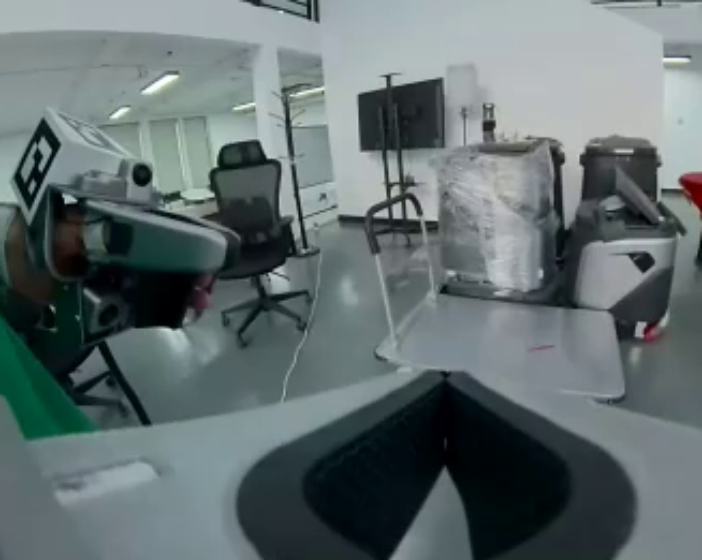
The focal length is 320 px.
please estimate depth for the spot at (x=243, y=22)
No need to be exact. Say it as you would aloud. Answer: two hundred ninety-one centimetres
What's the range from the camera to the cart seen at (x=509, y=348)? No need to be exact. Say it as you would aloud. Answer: one hundred thirty-eight centimetres
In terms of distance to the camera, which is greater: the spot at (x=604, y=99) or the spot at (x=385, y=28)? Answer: the spot at (x=385, y=28)
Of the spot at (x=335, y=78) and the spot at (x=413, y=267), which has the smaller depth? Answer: the spot at (x=413, y=267)
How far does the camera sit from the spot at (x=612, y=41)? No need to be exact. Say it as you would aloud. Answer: one hundred seventy centimetres
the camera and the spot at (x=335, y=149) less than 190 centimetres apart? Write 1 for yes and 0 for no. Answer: 0
